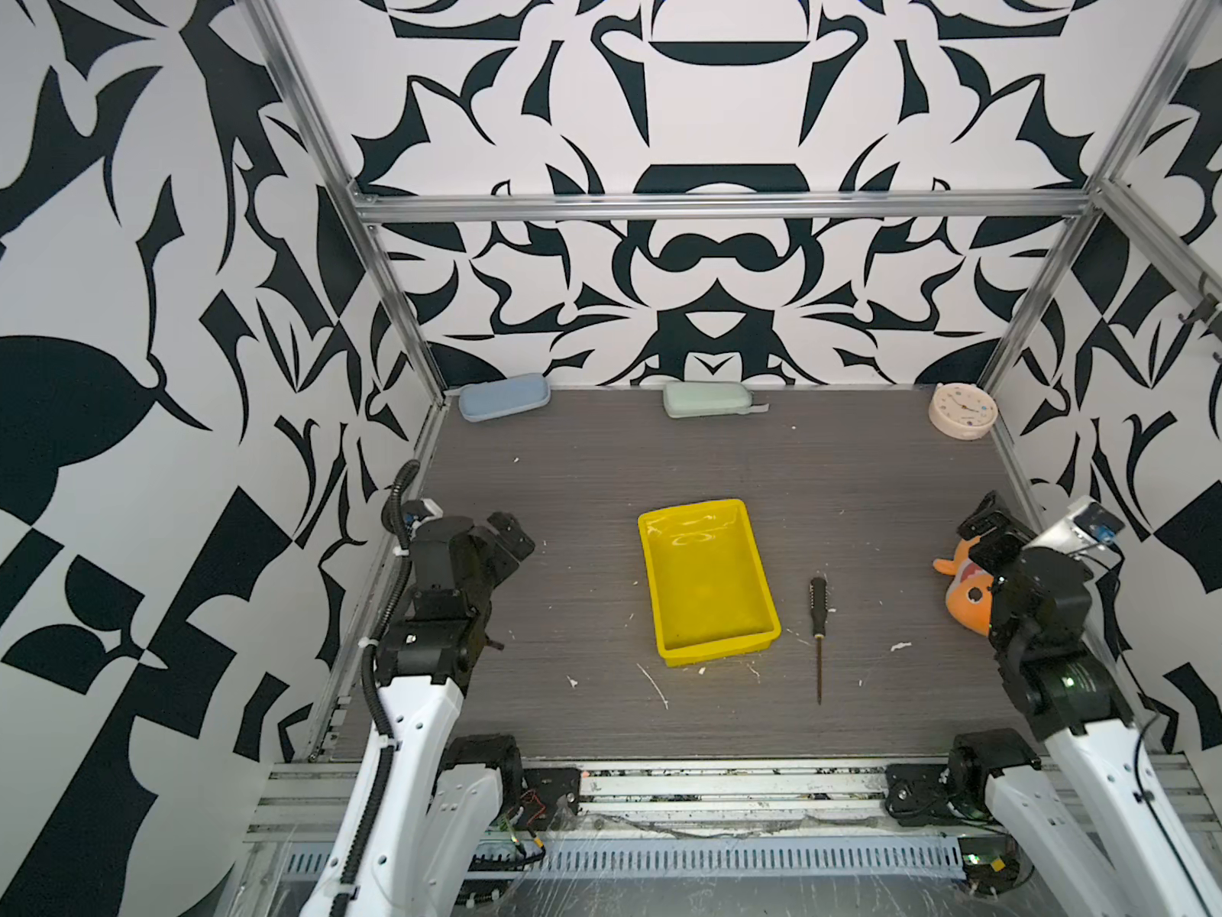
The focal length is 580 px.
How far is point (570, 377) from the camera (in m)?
1.256
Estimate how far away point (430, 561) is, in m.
0.568
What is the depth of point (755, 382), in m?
1.274
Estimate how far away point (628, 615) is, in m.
0.917
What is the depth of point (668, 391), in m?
1.185
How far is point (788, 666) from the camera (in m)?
0.873
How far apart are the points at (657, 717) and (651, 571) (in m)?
0.206
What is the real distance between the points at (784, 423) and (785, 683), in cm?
51.5
